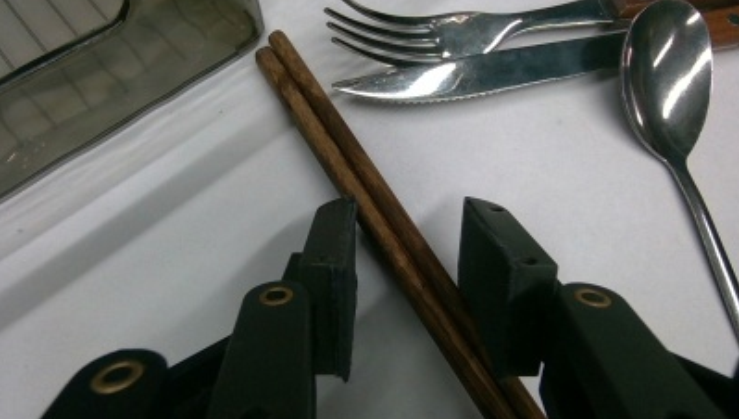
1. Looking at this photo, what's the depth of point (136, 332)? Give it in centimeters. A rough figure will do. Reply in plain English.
Depth: 10 cm.
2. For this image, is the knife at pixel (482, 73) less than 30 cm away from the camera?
Yes
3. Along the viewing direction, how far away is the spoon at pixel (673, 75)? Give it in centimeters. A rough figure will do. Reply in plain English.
Its depth is about 12 cm.
